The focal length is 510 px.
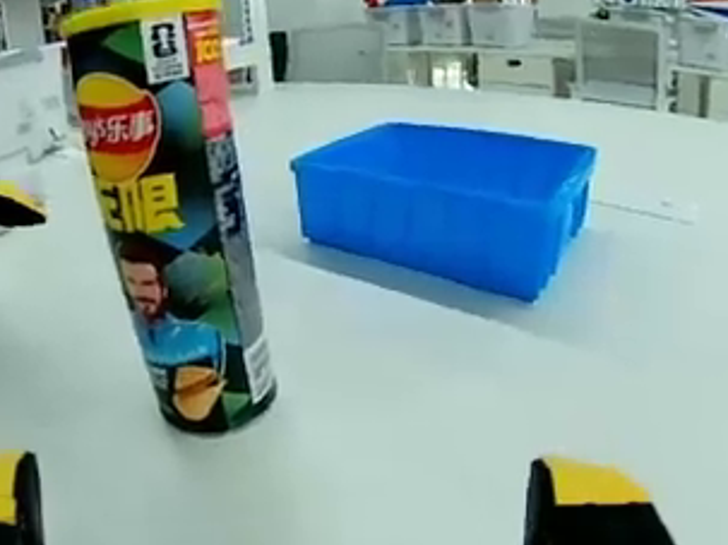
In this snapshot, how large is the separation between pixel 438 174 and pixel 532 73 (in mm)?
2019

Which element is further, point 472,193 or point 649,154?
point 649,154

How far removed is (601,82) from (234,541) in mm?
2389

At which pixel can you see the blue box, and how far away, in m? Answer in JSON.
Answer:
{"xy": [448, 202], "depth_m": 0.345}

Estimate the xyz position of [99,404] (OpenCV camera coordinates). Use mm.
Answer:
(-153, 82, 265)

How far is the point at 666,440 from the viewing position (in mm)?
221

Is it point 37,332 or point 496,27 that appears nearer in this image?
point 37,332

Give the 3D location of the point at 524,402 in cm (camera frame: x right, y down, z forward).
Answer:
(8.9, 7.1, 26.2)

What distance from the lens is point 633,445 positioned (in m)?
0.223

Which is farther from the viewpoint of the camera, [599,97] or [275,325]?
[599,97]

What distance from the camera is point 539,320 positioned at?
326 mm

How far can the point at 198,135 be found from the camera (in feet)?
0.591

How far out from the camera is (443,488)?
8.54 inches

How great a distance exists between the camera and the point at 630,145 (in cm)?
68.5

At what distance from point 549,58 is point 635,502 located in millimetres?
2436

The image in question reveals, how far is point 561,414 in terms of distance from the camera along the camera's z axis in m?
0.251

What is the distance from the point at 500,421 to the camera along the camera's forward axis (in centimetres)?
25.1

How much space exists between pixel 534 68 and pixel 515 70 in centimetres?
9.7
